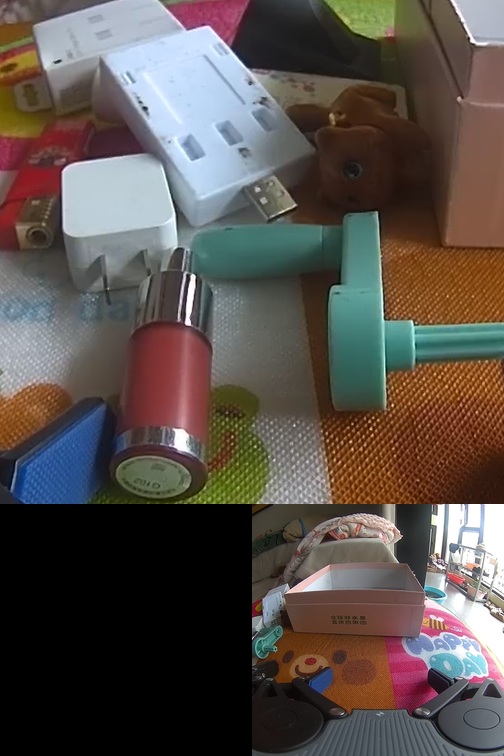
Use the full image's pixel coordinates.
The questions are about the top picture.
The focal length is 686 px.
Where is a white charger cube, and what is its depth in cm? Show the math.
Pixel: (117, 219)
Edges: (61, 232), (175, 215)
Size in pixels = sqrt((175 - 61)**2 + (232 - 215)**2) = 115 px
Real size ~ 3.4 cm
Depth = focal length * real size / size in pixels = 686 * 3.4 / 115 = 20.3 cm
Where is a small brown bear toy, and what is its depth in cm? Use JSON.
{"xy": [367, 155], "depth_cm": 21.6}
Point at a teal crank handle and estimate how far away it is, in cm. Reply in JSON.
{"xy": [360, 320], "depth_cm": 15.0}
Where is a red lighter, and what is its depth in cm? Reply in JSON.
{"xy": [31, 202], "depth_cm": 21.7}
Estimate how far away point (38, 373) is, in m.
0.172
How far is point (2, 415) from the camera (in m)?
0.159
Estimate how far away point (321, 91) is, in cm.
27.8
